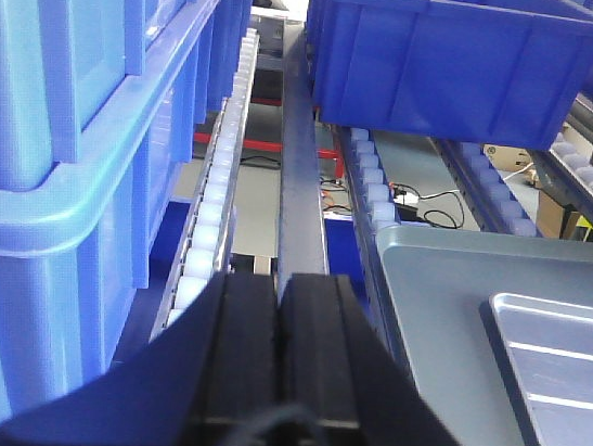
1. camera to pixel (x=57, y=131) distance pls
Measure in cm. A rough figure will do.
Approximately 20 cm.
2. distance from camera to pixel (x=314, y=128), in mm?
Approximately 649 mm.
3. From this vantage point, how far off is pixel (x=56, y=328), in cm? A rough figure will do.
Approximately 23 cm.
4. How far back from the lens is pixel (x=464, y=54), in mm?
Approximately 623 mm.
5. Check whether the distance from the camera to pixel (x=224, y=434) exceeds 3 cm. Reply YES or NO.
YES.
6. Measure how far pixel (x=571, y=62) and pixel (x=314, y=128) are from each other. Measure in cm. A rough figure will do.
Approximately 31 cm.
